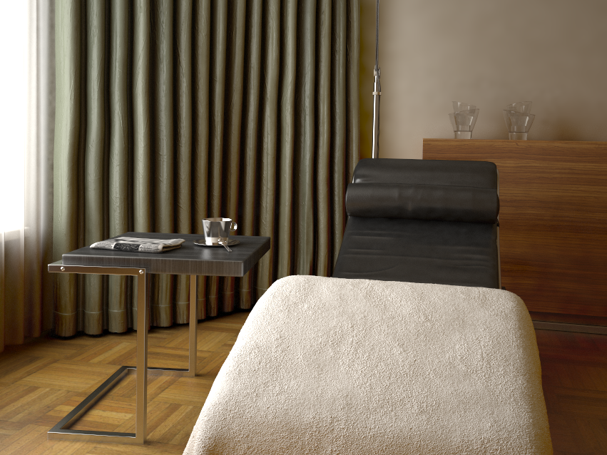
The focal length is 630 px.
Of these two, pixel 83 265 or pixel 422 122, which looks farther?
pixel 422 122

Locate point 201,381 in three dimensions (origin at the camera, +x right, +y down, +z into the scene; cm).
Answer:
(-36, 54, 228)

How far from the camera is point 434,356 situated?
1.23 meters

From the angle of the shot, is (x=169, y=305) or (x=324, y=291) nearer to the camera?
(x=324, y=291)

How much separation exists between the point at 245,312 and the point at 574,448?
177cm

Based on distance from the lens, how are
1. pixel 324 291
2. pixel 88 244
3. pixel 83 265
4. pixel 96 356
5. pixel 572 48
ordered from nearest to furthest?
pixel 324 291, pixel 83 265, pixel 96 356, pixel 88 244, pixel 572 48

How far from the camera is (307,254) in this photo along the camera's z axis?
10.7 ft

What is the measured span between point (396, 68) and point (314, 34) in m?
0.57

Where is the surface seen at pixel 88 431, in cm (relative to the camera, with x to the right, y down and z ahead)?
(-60, 57, 184)

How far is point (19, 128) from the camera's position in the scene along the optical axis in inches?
95.8

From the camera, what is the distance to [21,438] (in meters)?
1.83

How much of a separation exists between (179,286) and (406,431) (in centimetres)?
198

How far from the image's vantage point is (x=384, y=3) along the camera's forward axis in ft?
11.3

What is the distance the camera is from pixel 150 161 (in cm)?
277

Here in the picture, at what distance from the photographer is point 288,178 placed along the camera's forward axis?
3.18 metres

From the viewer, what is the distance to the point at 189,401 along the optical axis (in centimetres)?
211

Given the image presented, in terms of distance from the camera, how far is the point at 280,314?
1.39 m

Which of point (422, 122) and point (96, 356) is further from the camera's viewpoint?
point (422, 122)

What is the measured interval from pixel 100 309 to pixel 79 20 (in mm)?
1221

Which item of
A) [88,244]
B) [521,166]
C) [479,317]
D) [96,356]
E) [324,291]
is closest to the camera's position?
[479,317]

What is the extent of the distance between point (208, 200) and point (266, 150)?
39cm

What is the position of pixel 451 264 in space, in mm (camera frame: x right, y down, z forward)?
(518, 130, 2202)

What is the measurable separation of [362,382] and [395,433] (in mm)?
122
